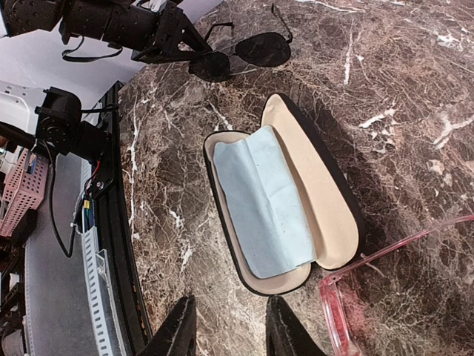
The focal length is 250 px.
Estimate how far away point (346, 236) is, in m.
0.153
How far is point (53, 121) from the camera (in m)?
0.313
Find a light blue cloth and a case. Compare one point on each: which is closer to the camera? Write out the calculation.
Light blue cloth: pixel (255, 179), depth ≈ 23.4 cm
Case: pixel (333, 213), depth ≈ 16.8 cm
Compare the depths: 16.8 < 23.4
Closer: case
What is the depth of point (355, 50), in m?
0.240
